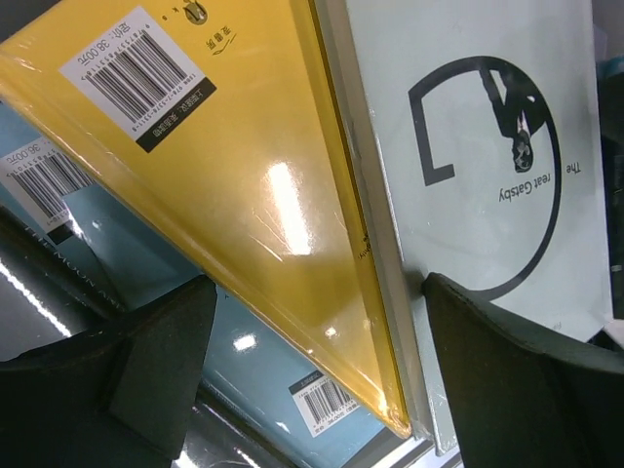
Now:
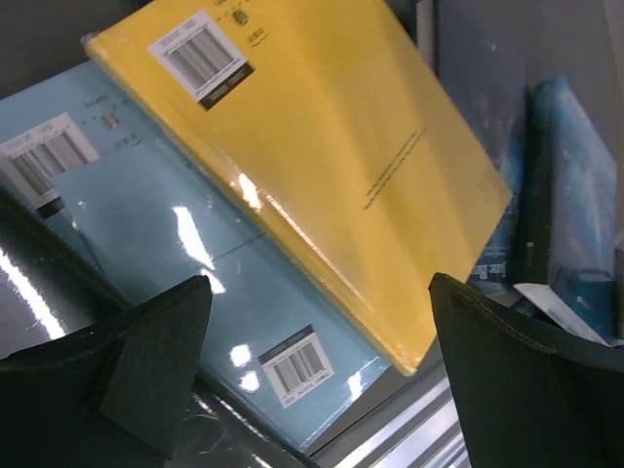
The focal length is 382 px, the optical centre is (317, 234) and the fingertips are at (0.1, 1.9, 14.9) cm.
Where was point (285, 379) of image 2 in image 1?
[315, 409]
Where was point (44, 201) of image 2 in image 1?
[55, 224]
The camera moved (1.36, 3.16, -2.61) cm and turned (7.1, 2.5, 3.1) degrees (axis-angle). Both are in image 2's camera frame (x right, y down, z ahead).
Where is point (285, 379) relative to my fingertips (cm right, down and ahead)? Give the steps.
In image 1: (315, 409)
Lens distortion: small
Without the rotation = (315, 409) rotated by (-7.1, -2.5, -3.1) degrees = (309, 470)
Parallax in y = 470 - 379 = 91 px
Pixels from centre = 470 - 234 = 236 px
Depth = (focal length * move down - pixels from centre * move ahead) / parallax = (382 * 3.16 - 236 * (-2.61)) / 91 = (1207.12 - (-615.96)) / 91 = 1823.08 / 91 = 20.0 cm
Right of the camera = (x - centre x) * depth / focal length = (285 - 317) * 20.0 / 382 = -1.7 cm
Down from the camera = (y - centre y) * depth / focal length = (379 - 234) * 20.0 / 382 = 7.6 cm
Offset = (right, down, depth) - fingertips = (-1.7, 7.6, 20.0) - (0.1, 1.9, 14.9) = (-1.8, 5.7, 5.1) cm
Between the fingers? no
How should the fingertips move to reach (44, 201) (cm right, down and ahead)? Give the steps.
In image 1: (55, 224)
Lens distortion: small
Without the rotation = (55, 224) rotated by (-7.1, -2.5, -3.1) degrees = (29, 287)
Parallax in y = 287 - 201 = 86 px
Pixels from centre = 287 - 234 = 53 px
Depth = (focal length * move down - pixels from centre * move ahead) / parallax = (382 * 3.16 - 53 * (-2.61)) / 86 = (1207.12 - (-138.33)) / 86 = 1345.45 / 86 = 15.6 cm
Right of the camera: about -11.3 cm
Down from the camera: about -1.4 cm
Offset = (right, down, depth) - fingertips = (-11.3, -1.4, 15.6) - (0.1, 1.9, 14.9) = (-11.4, -3.3, 0.7) cm
Between the fingers? no
